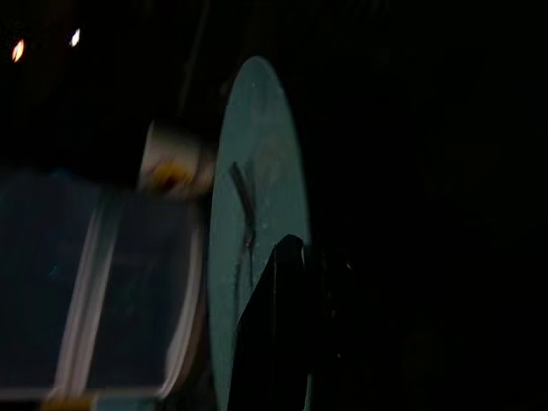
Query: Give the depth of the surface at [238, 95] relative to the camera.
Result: approximately 20.0 centimeters
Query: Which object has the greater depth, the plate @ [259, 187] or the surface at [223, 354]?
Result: the surface at [223, 354]
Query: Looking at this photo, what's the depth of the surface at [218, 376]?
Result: approximately 21.7 centimeters
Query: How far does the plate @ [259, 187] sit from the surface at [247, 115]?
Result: approximately 4.0 centimeters
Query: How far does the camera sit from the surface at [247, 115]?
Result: approximately 19.3 centimeters
